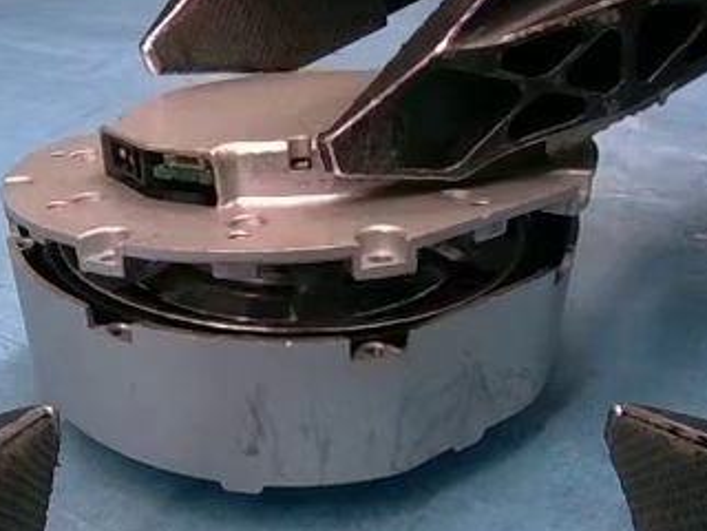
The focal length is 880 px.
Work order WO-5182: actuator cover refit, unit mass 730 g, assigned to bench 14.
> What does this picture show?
Dark robotic gripper fingers are at the top of a round silver metal device whose cover sits slightly raised above its cylindrical base, on a blue surface.
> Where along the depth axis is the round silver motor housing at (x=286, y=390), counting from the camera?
11.4 centimetres
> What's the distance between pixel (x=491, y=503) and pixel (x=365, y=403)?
3.0 centimetres
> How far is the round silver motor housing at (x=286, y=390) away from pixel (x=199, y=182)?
3.4 centimetres
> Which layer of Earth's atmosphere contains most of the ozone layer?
Most of the ozone layer is in the stratosphere.
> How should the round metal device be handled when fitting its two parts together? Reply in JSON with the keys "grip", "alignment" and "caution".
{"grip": "Hold the upper part firmly by its solid raised section", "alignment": "Line up the tabs on the rim with the notches in the base before lowering it", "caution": "Avoid pressing on the exposed connector and do not force the parts together"}
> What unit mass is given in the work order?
The work order gives a unit mass of 730 g.
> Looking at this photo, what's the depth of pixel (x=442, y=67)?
10.9 centimetres
